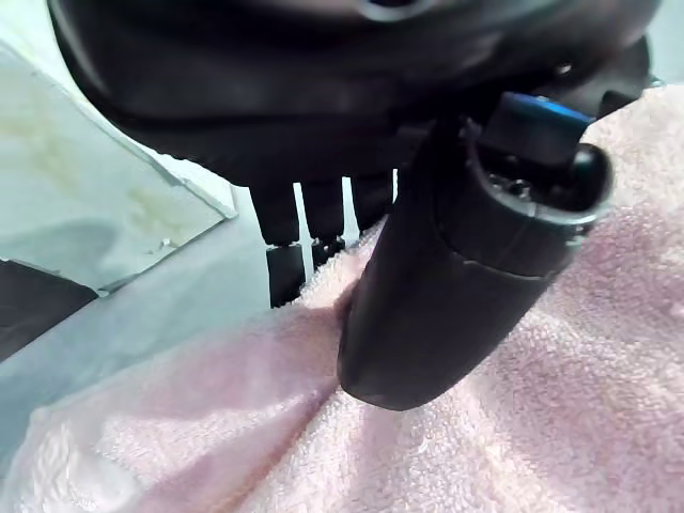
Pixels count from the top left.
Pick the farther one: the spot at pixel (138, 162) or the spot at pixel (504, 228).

spot at pixel (138, 162)

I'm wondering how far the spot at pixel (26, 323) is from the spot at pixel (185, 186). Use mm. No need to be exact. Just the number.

240

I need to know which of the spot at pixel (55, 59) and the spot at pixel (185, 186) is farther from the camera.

spot at pixel (185, 186)

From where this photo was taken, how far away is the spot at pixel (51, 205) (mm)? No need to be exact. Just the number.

219

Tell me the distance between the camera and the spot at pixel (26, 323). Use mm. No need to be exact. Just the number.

316

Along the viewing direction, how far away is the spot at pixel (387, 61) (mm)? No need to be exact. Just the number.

46

